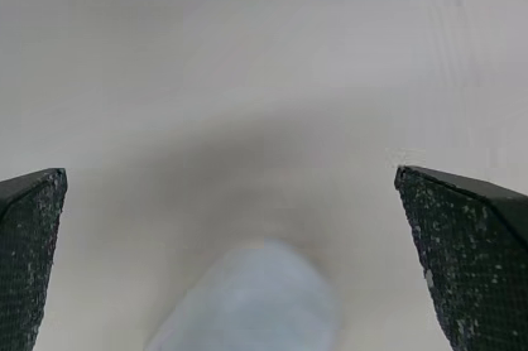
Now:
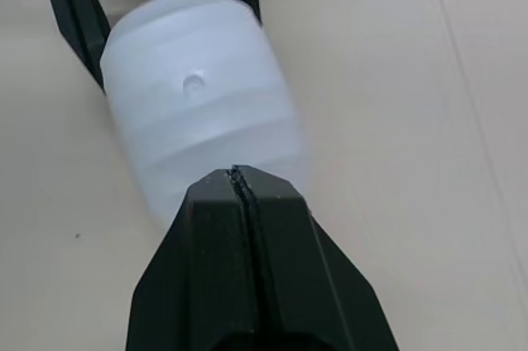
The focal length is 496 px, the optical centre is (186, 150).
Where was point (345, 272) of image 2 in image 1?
on the gripper
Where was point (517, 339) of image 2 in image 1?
[425, 71]
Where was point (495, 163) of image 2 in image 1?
out of view
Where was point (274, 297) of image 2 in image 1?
on the gripper
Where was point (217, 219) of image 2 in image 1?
on the gripper
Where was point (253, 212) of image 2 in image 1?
on the gripper
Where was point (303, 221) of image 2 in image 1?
on the gripper
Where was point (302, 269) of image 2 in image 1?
on the gripper
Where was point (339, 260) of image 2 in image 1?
on the gripper
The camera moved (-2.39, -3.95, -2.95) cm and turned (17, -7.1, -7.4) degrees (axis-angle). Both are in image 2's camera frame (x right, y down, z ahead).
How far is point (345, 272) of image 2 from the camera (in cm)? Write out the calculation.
In image 1: it moves with the camera, so can't triangulate
Estimated depth ≈ 6.6 cm
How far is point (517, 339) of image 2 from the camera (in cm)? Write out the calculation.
In image 1: (425, 71)
Lens distortion: small
Without the rotation = (425, 71) rotated by (-17, 7.1, 7.4) degrees = (507, 257)
Shift in y = 257 - 339 = -82 px
Pixels from centre = 257 - 150 = 107 px
Depth = (focal length · move down - pixels from centre · move ahead) / shift = (496 · (-3.95) - 107 · (-2.95)) / (-82) = (-1959.2 - (-315.65)) / (-82) = -1643.55 / (-82) = 20.0 cm
